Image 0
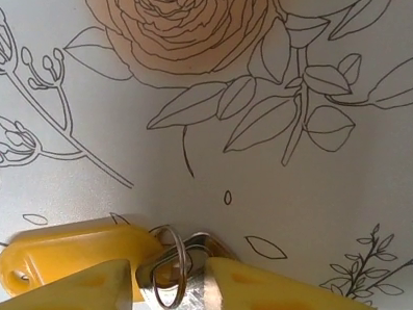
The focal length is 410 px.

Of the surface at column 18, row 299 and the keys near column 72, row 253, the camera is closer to the surface at column 18, row 299.
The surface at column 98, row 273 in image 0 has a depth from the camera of 3.3 inches.
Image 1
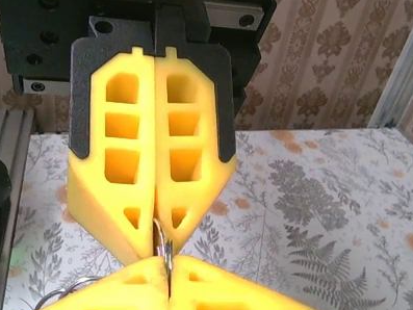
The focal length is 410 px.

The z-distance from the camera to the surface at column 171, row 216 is 4.6 inches.
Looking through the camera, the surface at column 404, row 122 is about 35.2 inches away.
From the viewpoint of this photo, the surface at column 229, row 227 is 22.5 inches away.
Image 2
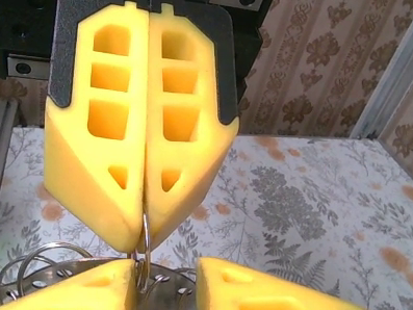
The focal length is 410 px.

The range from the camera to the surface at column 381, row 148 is 33.5 inches.
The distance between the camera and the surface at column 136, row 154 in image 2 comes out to 3.8 inches.
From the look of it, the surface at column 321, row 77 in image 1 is 32.4 inches from the camera.
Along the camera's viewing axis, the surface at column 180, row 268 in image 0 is 3.9 inches out.
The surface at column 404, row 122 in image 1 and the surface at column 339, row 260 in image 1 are 18.2 inches apart.
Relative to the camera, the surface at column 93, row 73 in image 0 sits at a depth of 3.4 inches.
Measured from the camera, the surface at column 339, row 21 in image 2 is 29.4 inches away.
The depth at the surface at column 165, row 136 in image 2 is 4.3 inches.
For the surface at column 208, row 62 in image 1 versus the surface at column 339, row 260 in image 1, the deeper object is the surface at column 339, row 260 in image 1.
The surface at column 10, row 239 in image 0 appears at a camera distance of 4.2 inches.
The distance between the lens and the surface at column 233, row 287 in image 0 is 3.1 inches.
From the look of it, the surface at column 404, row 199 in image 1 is 26.9 inches from the camera.
